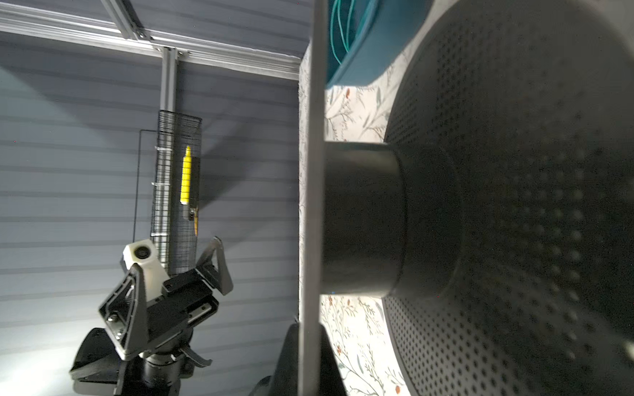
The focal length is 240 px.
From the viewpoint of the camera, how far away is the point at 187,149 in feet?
1.76

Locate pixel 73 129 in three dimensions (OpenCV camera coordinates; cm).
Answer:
(-62.1, -16.4, 59.7)

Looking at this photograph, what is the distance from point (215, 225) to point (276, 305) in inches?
11.30

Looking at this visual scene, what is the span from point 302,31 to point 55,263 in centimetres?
83.4

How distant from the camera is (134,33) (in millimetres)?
618

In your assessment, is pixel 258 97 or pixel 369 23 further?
pixel 258 97

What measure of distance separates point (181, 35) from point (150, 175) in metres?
0.37

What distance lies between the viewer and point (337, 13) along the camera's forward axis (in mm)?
345

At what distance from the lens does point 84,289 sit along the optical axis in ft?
1.90

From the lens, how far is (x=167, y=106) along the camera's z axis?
65.3cm

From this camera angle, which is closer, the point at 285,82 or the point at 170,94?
the point at 170,94

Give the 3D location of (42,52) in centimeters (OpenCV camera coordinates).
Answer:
(-69.2, -34.3, 58.8)

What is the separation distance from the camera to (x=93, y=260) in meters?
0.59

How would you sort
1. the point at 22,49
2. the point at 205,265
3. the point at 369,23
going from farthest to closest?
the point at 22,49 > the point at 205,265 > the point at 369,23

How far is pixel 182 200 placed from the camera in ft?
1.72

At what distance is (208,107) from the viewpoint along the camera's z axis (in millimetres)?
705

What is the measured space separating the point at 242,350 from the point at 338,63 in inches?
28.35

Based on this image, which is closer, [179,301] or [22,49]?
[179,301]

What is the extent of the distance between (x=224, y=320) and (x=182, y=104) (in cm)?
58.9

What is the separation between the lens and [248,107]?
74.1 centimetres

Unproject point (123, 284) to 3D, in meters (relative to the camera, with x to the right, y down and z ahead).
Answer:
(-0.207, 0.086, 0.252)

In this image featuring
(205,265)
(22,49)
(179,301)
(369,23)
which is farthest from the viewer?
(22,49)

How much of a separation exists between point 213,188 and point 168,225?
0.15 metres
